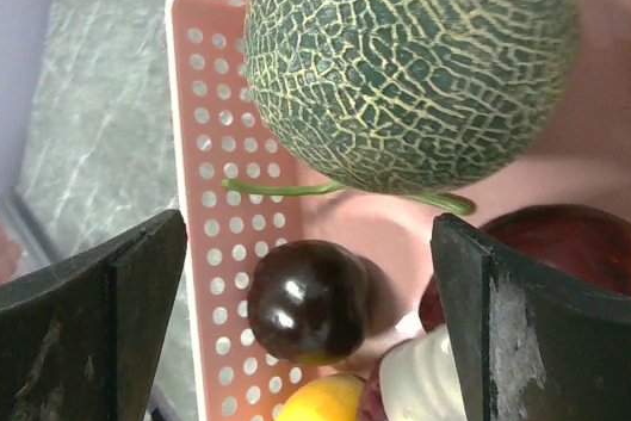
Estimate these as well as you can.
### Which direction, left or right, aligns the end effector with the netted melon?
right

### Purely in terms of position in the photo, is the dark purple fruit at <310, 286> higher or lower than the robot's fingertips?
Lower

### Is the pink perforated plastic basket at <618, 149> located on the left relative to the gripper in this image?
No

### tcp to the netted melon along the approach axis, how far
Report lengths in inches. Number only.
1.0

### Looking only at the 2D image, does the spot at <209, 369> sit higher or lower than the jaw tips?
Lower

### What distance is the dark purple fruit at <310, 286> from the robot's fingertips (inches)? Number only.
3.2

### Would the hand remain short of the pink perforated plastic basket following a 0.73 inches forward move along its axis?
Yes

